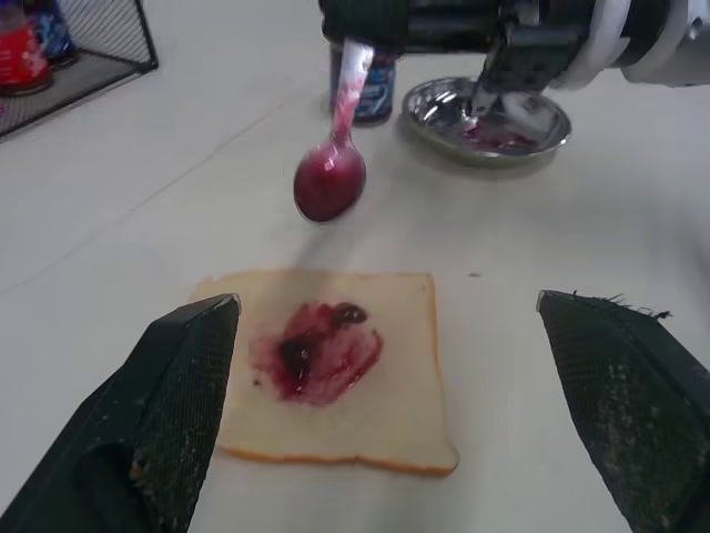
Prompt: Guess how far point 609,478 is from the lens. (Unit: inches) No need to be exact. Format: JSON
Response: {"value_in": 3}

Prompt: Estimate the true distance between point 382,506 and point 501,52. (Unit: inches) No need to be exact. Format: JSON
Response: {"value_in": 8}

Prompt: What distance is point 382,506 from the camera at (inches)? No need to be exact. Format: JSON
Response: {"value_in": 7}

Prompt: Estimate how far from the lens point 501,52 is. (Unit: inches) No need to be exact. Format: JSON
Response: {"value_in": 8}

